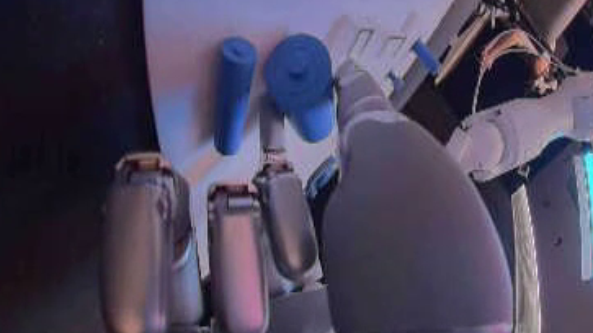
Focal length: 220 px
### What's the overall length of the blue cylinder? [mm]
48

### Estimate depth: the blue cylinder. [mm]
82

